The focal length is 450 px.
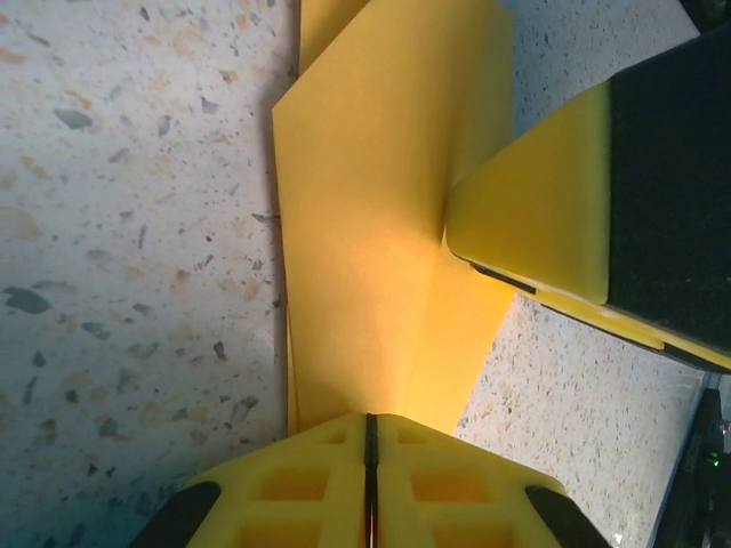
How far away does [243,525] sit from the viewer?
0.057 metres

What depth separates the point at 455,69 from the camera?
0.119 metres

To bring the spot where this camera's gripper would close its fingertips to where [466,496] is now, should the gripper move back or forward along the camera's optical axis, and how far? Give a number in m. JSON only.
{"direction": "back", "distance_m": 0.023}

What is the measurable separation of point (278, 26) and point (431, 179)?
0.154 feet

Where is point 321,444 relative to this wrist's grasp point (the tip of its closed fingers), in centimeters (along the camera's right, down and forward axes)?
(-0.9, -0.5, -1.8)

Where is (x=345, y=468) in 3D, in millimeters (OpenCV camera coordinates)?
(-3, 30, 67)

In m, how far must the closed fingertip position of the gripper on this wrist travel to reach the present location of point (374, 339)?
0.020

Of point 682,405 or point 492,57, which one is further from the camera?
point 682,405

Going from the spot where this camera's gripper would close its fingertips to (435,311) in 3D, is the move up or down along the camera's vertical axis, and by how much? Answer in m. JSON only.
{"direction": "up", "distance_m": 0.025}

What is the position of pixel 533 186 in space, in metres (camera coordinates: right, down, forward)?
(0.030, -0.015, 0.079)

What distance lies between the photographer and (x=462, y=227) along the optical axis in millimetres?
99

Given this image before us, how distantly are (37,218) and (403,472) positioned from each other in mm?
63

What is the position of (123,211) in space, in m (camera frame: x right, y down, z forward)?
(-0.037, -0.009, 0.068)

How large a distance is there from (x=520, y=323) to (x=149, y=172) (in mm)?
129

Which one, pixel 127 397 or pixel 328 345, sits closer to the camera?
pixel 127 397

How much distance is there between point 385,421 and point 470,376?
56mm

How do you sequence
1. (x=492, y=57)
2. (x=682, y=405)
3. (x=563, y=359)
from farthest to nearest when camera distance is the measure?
(x=682, y=405) → (x=563, y=359) → (x=492, y=57)

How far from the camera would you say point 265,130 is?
3.37 inches

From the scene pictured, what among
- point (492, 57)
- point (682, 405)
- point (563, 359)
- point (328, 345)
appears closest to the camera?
point (328, 345)

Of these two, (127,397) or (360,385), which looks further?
(360,385)

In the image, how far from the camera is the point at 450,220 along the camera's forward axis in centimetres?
10.5

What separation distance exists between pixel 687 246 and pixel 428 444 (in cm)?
5.0

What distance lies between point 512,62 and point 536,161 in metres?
0.095

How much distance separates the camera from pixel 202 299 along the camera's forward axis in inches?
3.01

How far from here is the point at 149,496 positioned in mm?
70

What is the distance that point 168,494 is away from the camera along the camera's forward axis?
72mm

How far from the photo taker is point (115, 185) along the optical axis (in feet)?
0.220
